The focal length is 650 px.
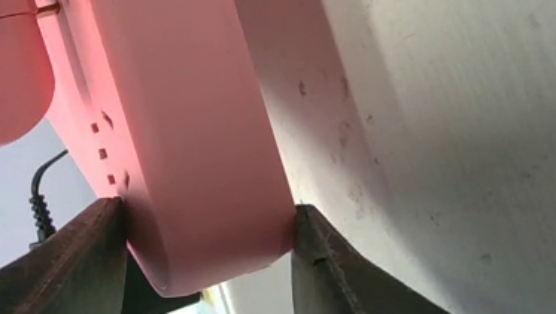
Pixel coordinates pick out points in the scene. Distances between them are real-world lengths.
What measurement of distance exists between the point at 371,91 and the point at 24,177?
0.552 meters

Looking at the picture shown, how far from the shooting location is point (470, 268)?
0.130 metres

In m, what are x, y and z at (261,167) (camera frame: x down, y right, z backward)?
(0.002, -0.004, -0.130)

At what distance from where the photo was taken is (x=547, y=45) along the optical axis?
0.096 meters

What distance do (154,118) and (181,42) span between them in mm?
16

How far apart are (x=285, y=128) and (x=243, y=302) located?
0.054m

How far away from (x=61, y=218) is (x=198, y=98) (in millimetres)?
541

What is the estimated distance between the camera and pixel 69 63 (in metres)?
0.146

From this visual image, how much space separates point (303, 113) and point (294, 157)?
0.019 meters

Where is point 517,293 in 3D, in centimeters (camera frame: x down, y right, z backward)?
(2.5, 4.3, -12.0)

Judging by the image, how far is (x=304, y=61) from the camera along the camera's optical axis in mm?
167

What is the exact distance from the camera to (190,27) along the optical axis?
12.5cm

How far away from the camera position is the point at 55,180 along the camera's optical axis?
2.063 ft

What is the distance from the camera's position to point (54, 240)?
0.111 meters

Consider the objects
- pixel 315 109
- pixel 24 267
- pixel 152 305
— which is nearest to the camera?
pixel 24 267

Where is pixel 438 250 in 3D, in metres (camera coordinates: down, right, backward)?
(0.020, 0.033, -0.138)

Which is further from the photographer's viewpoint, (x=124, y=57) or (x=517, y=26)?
(x=124, y=57)

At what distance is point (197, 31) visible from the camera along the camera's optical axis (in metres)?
0.126

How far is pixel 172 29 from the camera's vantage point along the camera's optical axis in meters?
0.124

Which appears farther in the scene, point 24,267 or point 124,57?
point 124,57

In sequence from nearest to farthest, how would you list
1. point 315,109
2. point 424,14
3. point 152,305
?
point 424,14 < point 315,109 < point 152,305
